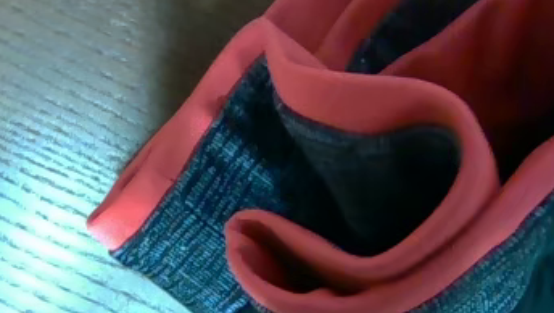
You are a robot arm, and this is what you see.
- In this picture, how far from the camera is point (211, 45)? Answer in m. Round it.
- 0.15 metres.
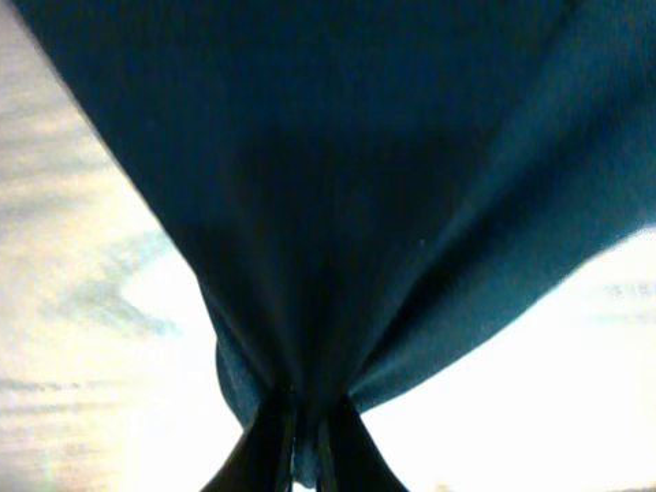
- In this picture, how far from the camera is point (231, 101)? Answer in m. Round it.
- 0.12 metres.
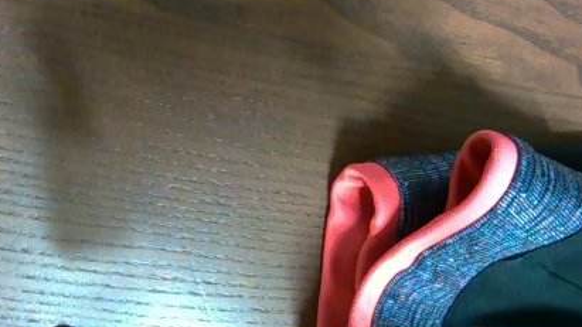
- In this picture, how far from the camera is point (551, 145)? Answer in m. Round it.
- 0.19 metres.
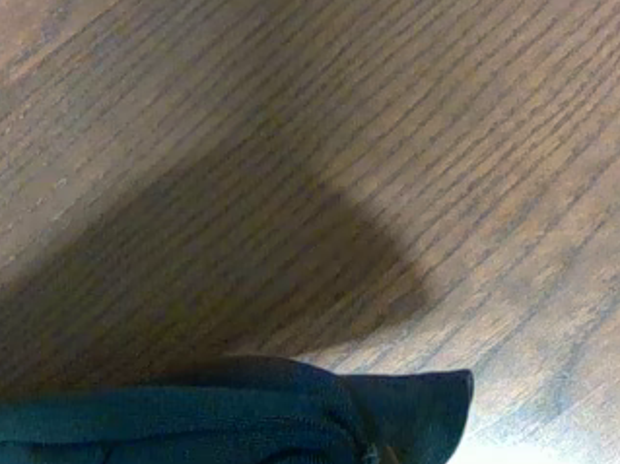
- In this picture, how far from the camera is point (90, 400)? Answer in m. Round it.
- 0.19 metres.
